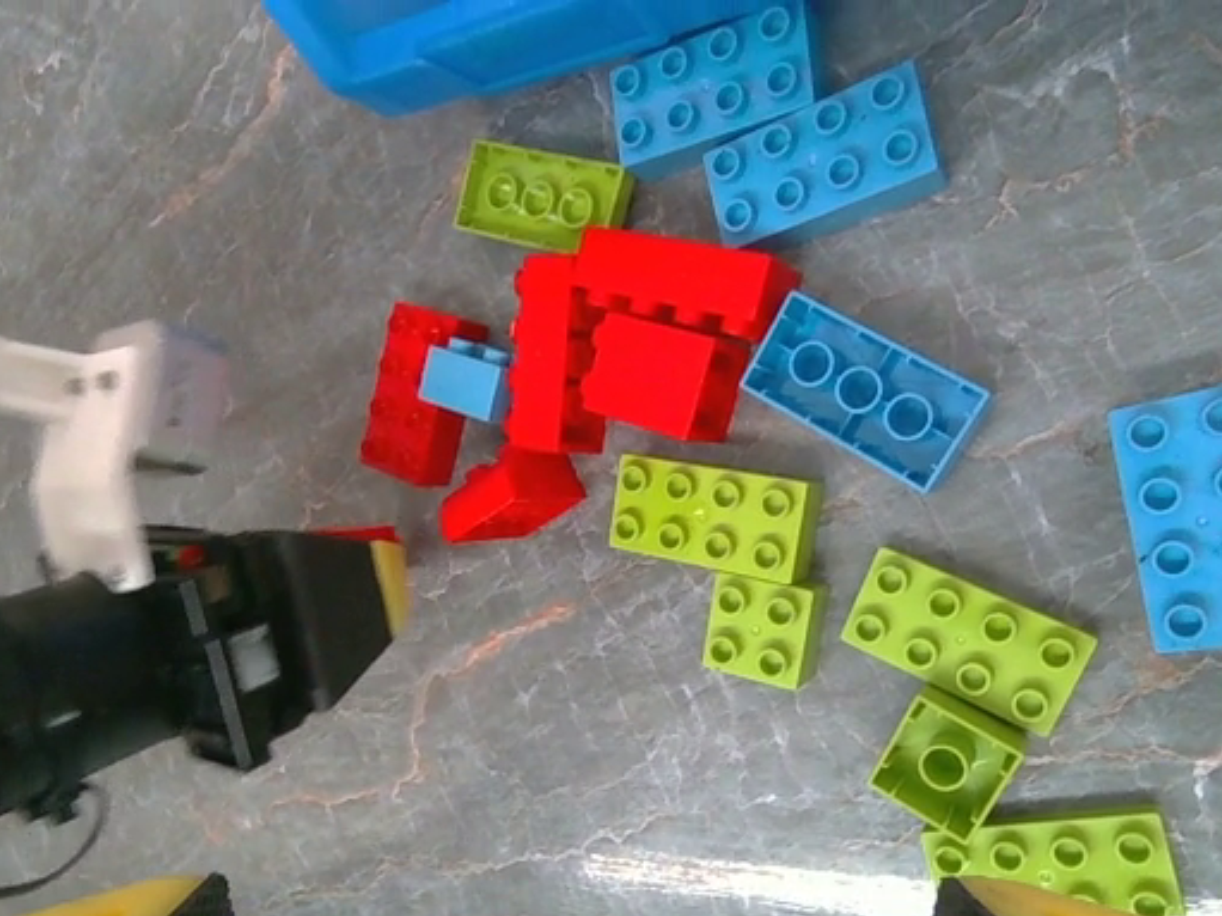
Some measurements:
Edge to edge, the light blue brick seen at (845, 161) spans 1.4 in.
The true length of the light blue brick seen at (845, 161), not its pixel size, is 2.5 in.
The blue bin seen at (405, 58) lies at roughly 11.6 in from the camera.
